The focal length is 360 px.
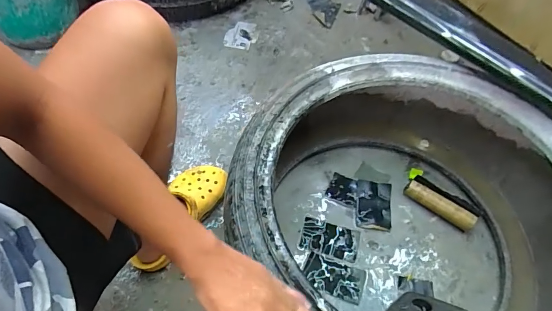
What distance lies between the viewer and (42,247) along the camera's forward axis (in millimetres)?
340

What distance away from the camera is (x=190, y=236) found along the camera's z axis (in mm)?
357

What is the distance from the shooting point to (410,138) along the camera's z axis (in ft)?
2.798

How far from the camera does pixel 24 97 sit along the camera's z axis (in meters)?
0.265

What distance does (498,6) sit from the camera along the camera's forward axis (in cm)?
110.1

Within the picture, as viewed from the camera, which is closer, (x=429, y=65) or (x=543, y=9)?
(x=429, y=65)

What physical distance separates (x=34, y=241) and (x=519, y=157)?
33.07 inches

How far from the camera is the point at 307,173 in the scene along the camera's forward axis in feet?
2.719

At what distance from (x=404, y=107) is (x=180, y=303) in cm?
62.2

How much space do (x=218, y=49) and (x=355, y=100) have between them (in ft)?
1.404

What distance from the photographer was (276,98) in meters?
0.636

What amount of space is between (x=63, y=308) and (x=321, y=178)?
1.965 ft

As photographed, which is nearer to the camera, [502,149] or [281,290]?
[281,290]

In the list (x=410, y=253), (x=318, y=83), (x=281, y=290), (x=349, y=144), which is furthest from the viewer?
(x=349, y=144)

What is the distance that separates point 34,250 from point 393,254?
63.9 cm

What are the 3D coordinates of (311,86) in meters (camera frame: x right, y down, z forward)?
(0.058, -0.120, 0.657)

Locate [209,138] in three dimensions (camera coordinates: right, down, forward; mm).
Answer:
(-164, -39, 844)

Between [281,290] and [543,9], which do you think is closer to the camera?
[281,290]

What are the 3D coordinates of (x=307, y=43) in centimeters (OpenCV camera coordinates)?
(8.1, -31.0, 104.6)

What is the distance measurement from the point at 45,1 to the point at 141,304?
75.3cm

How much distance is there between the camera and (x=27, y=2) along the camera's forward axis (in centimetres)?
80.1

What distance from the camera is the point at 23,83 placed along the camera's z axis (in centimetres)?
26.2

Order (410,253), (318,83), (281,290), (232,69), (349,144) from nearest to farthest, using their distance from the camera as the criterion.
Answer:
1. (281,290)
2. (318,83)
3. (410,253)
4. (349,144)
5. (232,69)
